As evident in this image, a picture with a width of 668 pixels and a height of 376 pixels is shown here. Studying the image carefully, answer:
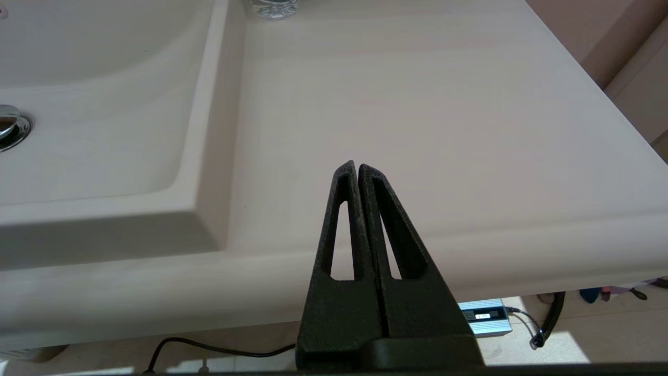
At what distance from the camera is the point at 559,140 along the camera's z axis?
0.31 m

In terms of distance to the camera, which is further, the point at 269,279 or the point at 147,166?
the point at 147,166

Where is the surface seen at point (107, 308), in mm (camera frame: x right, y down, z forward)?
(-147, 76, 213)

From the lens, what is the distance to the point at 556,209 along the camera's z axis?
0.27 m

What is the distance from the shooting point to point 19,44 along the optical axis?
1.410 ft

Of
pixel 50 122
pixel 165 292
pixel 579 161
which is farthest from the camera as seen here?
pixel 50 122

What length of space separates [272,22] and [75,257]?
371 mm

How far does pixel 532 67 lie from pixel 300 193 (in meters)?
0.31

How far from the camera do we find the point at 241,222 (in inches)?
10.33

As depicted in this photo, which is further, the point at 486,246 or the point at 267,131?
the point at 267,131

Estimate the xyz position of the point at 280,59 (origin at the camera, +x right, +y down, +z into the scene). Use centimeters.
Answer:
(-6.7, -15.5, 40.1)

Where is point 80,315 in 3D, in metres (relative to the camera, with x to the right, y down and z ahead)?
(-0.164, 0.081, 0.213)

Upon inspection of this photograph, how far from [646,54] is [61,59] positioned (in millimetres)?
951

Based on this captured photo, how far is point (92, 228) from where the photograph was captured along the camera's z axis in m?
0.19

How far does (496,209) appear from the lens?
26.8cm

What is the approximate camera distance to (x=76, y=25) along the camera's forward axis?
437 millimetres

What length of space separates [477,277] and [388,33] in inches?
13.15

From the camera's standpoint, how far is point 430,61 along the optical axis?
397mm

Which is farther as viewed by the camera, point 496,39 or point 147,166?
point 496,39

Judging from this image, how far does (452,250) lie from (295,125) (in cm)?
18.9

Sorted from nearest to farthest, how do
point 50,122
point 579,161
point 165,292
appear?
point 165,292 < point 579,161 < point 50,122

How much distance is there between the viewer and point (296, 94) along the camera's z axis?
0.36 m

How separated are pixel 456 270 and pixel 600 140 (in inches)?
8.20
